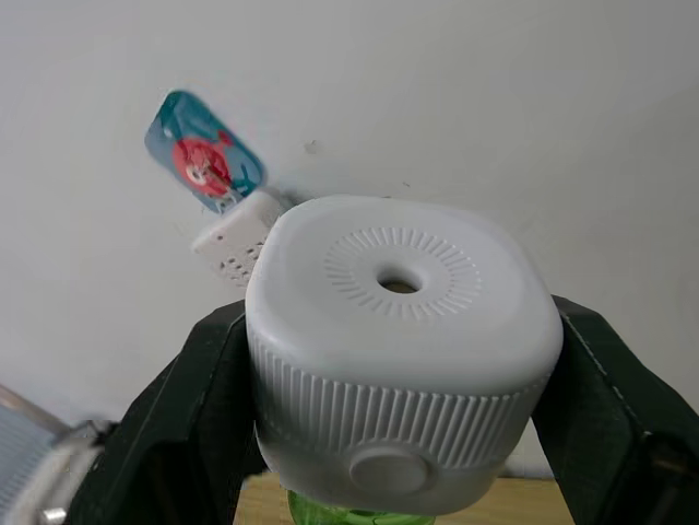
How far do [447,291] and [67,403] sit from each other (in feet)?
3.376

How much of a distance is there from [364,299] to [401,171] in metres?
0.178

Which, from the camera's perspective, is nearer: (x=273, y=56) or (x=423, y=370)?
(x=423, y=370)

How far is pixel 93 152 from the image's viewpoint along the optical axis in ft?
1.148

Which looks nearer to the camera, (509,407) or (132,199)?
(509,407)

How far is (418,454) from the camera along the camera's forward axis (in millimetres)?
71

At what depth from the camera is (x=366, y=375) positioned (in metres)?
0.063

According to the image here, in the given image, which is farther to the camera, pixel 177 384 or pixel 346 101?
pixel 346 101

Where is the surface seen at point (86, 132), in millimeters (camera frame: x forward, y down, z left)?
(335, -102, 208)

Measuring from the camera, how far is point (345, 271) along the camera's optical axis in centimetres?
8.2

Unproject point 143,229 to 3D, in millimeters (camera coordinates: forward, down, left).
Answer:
(395, -30, 191)

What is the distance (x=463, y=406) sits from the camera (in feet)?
0.213

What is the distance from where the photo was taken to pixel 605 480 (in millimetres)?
63

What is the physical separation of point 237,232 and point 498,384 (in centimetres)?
23.9

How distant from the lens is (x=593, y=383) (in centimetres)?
6.6

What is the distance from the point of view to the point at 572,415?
7.2 centimetres

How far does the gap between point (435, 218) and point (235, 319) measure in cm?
5.0

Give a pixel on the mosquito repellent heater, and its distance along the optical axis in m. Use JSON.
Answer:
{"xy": [400, 356], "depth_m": 0.064}
